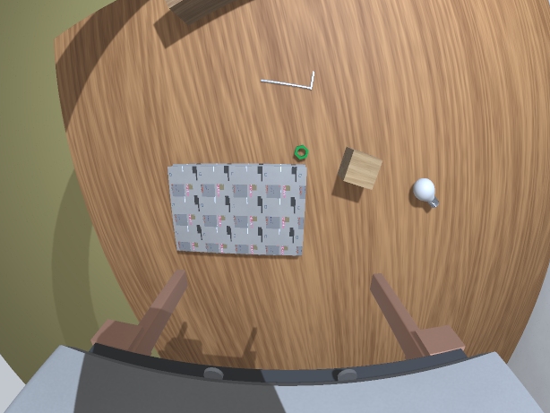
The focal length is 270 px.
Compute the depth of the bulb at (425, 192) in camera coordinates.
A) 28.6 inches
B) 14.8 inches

B

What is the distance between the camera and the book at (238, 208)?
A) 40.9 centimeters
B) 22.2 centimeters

A

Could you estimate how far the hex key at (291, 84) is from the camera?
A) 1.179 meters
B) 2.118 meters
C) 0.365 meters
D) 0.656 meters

C

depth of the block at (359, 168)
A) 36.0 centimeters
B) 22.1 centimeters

A

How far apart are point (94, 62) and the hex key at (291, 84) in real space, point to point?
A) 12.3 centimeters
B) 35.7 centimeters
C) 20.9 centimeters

B

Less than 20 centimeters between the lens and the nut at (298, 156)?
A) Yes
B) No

B

